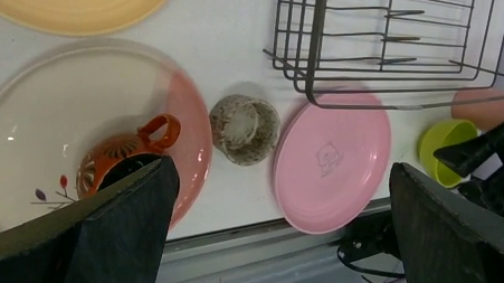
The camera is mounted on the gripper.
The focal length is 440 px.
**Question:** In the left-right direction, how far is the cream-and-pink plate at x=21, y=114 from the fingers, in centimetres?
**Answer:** 22.2 cm to the left.

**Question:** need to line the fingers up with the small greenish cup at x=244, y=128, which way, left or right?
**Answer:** Left.

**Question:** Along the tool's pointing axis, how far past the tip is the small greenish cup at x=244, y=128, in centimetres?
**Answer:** Around 22.1 cm.

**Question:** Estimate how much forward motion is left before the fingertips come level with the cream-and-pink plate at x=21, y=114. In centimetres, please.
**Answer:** Around 14.2 cm.

